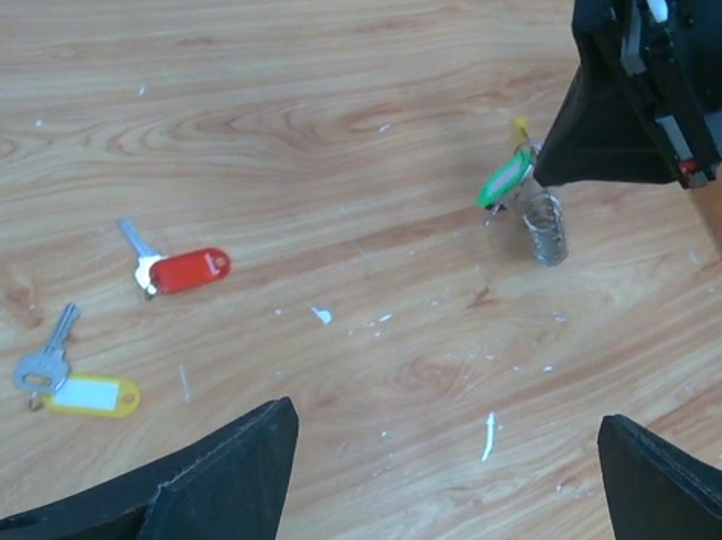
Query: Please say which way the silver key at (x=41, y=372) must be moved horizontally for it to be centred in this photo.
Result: right
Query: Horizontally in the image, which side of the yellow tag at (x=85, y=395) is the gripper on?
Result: right
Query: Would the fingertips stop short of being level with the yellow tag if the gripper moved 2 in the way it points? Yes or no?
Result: yes
